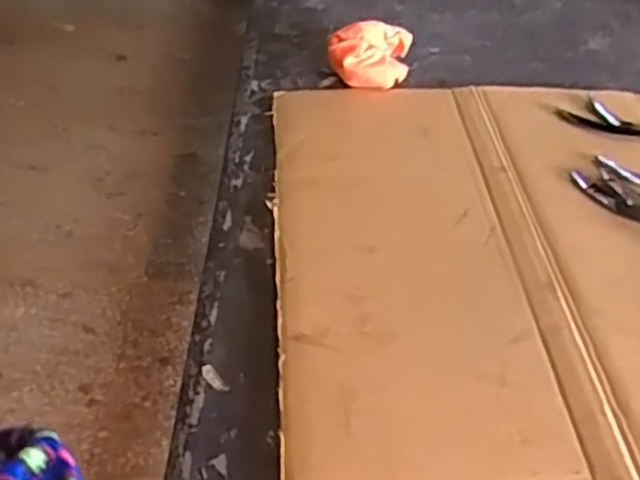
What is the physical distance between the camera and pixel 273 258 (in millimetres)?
471

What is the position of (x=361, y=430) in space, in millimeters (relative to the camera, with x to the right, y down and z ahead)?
(23, 105, 369)

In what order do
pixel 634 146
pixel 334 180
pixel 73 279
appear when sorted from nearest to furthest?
pixel 334 180 → pixel 634 146 → pixel 73 279

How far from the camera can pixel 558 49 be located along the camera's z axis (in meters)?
0.739

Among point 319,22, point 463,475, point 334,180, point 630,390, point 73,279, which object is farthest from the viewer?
point 73,279

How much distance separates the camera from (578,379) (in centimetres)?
39.9

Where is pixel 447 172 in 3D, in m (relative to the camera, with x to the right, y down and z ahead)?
(0.102, -0.054, 0.541)

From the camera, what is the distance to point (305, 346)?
1.344ft

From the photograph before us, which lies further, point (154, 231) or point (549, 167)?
point (154, 231)

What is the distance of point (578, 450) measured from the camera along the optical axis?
0.366 metres

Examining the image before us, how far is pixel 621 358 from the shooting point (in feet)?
1.351

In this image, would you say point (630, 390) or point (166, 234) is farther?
point (166, 234)

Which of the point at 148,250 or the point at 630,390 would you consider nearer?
the point at 630,390

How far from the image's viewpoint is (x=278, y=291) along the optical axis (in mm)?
443

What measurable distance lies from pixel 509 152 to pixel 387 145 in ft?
0.337

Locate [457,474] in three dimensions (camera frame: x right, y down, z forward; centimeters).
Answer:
(7.2, 12.3, 35.3)

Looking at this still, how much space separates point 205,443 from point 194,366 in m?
0.053

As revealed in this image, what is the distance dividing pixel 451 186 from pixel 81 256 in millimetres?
1272

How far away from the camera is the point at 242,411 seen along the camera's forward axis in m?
0.383

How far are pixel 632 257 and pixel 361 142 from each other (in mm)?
225

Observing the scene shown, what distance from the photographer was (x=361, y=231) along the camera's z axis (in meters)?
0.483

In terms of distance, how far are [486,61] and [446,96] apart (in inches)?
4.94

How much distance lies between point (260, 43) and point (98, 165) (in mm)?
1221
